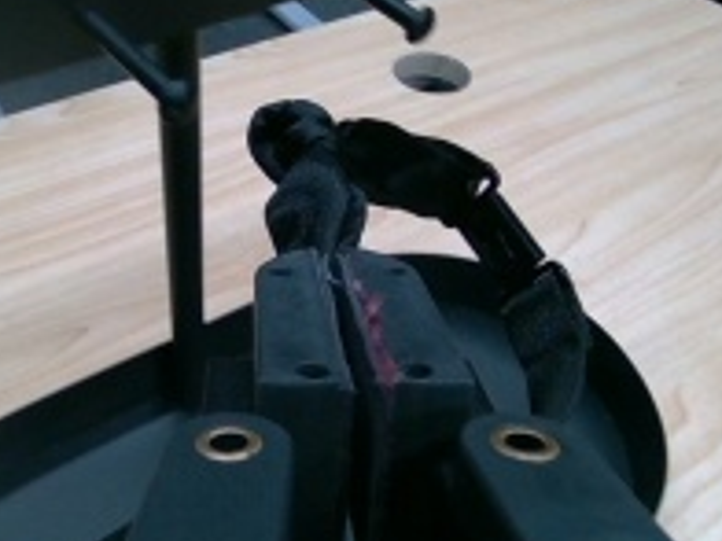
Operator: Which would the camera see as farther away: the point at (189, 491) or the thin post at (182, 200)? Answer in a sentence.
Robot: The thin post at (182, 200) is further away.
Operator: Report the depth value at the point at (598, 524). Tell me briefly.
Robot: Looks like 64 millimetres.
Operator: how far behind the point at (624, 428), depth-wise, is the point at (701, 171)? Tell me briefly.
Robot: Estimated 143 millimetres.
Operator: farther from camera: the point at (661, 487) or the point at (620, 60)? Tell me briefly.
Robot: Looks like the point at (620, 60).
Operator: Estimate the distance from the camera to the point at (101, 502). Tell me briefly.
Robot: Close to 280 millimetres.
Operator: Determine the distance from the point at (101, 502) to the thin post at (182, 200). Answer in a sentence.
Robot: It's about 123 millimetres.
